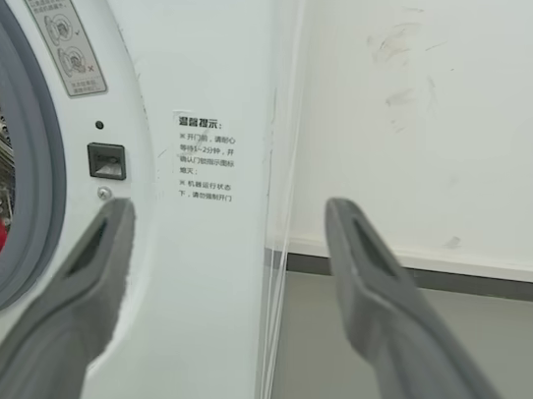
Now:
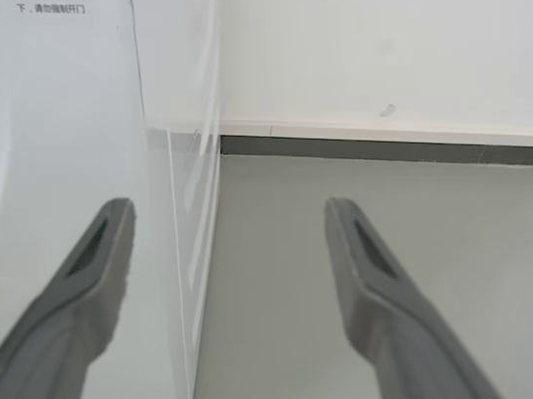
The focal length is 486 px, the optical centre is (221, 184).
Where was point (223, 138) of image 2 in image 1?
[290, 255]
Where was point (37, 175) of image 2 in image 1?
[163, 316]
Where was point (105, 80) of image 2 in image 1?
[237, 249]
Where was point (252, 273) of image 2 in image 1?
out of view
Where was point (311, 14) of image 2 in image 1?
[380, 149]
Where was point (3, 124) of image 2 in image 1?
[143, 272]
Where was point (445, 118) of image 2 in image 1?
[512, 254]
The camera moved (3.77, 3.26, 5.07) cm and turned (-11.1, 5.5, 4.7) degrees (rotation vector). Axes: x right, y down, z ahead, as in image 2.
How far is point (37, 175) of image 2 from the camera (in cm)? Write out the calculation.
Match in image 1: (163, 316)
Lens distortion: small
Corrected for the turn = (163, 316) rotated by (11.1, -5.5, -4.7) degrees = (125, 226)
Parallax in x = 125 - 37 = 88 px
Pixels from centre = 125 - 221 = -96 px
Depth = (focal length * move right - pixels from centre * move ahead) / parallax = (486 * 3.77 - (-96) * 5.07) / 88 = (1832.22 - (-486.72)) / 88 = 2318.94 / 88 = 26.4 cm
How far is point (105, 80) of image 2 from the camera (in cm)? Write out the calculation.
Match in image 1: (237, 249)
Lens distortion: small
Corrected for the turn = (237, 249) rotated by (11.1, -5.5, -4.7) degrees = (192, 155)
Parallax in x = 192 - 105 = 87 px
Pixels from centre = 192 - 221 = -29 px
Depth = (focal length * move right - pixels from centre * move ahead) / parallax = (486 * 3.77 - (-29) * 5.07) / 87 = (1832.22 - (-147.03)) / 87 = 1979.25 / 87 = 22.8 cm
